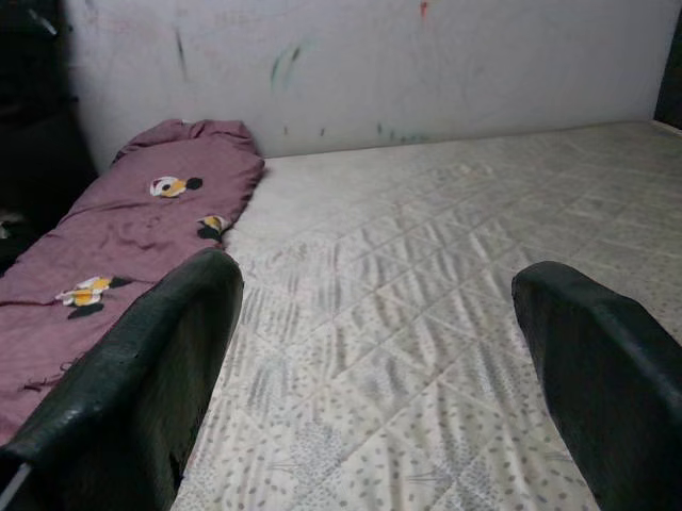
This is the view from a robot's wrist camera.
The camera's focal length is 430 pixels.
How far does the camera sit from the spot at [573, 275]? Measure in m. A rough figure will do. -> 0.09 meters
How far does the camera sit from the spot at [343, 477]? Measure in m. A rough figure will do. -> 0.46 meters
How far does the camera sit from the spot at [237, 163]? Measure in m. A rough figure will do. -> 1.23 meters
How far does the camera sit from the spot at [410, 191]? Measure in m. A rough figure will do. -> 1.08 meters
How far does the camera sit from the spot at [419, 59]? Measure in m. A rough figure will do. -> 1.30 meters
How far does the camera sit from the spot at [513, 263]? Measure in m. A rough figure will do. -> 0.77 meters
